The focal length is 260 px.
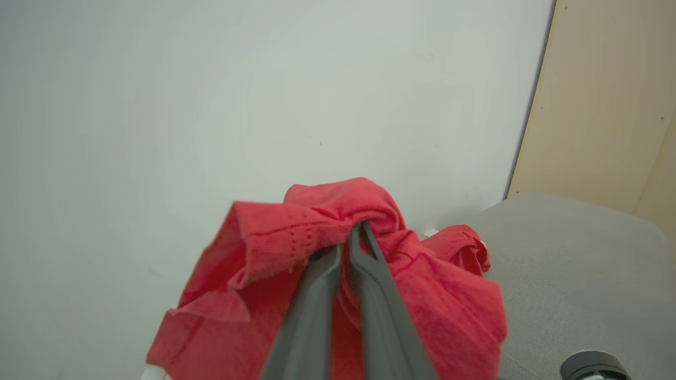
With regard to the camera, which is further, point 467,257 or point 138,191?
point 467,257

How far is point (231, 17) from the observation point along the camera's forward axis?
46.9cm

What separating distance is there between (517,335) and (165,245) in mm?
687

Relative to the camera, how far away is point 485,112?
3.784 ft

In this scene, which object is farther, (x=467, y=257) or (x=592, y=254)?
(x=592, y=254)

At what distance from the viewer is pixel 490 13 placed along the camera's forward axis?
96.6 centimetres

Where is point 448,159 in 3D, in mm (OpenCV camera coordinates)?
(463, -183, 1080)

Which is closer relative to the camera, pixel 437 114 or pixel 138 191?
pixel 138 191

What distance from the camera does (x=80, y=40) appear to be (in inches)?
13.97

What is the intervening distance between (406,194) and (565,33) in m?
1.19

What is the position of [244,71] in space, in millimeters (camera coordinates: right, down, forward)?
(-191, -266, 513)

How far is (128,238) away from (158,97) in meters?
0.27

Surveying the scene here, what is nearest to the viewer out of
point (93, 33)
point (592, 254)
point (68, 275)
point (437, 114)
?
point (93, 33)

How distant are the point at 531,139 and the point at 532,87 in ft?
0.97

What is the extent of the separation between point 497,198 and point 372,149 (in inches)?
46.52

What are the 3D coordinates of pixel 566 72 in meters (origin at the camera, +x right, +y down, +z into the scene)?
(1.141, -0.653, 1.226)

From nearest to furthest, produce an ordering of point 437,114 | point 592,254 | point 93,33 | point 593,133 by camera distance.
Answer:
point 93,33 < point 592,254 < point 437,114 < point 593,133

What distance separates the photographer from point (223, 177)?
0.55 metres

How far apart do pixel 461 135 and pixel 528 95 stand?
70.6 cm

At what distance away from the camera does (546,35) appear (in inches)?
50.35

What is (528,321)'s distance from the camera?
0.46 m

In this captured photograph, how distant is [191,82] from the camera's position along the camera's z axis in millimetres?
463

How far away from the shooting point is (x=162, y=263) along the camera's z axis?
0.52 metres
